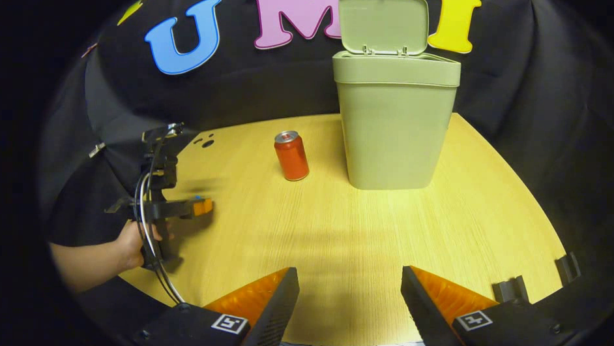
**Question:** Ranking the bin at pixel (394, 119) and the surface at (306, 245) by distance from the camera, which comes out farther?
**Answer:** Farther: the surface at (306, 245)

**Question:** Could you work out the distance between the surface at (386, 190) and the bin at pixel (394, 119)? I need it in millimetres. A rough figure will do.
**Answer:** About 180 mm.

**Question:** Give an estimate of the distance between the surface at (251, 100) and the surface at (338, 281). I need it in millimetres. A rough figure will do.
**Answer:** Around 701 mm.

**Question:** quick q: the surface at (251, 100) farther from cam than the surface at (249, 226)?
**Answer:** yep

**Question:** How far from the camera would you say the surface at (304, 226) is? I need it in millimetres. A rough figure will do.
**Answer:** That's 385 mm.

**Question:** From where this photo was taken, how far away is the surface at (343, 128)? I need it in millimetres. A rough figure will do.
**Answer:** Around 362 mm.

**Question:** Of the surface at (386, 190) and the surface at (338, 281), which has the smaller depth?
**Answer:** The surface at (338, 281) is nearer.

